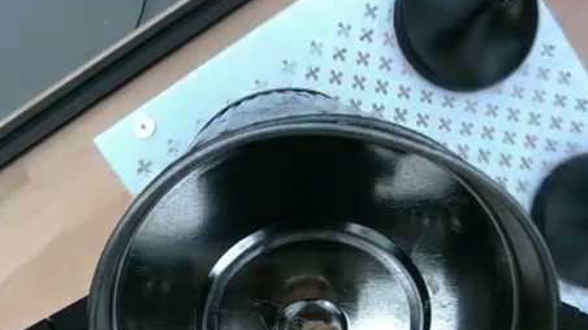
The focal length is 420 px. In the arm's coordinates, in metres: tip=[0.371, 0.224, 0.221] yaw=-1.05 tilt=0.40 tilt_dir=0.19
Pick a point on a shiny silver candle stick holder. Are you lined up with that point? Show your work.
Shiny silver candle stick holder: pixel (321, 289)
Spot straight below the gripper: (291, 276)
Error right in the image ≈ -0.003 m
Error up in the image ≈ 0.003 m
Image right, in the arm's axes = (cos(yaw), sin(yaw)) = (cos(-1.05), sin(-1.05)) = (0.498, -0.867)
Image up, in the arm's axes = (-sin(yaw), cos(yaw)) = (0.867, 0.498)
Move = error right × image right + error up × image up = -0.003 × (0.498, -0.867) + 0.003 × (0.867, 0.498) = (0.001, 0.004) m
New position = tip + move = (0.371, 0.224) + (0.001, 0.004) = (0.372, 0.228) m
Length of the move = √(0.001² + 0.004²) = 0.004 m
Lined up (within 0.02 m)? 0.004 < 0.02, so yes
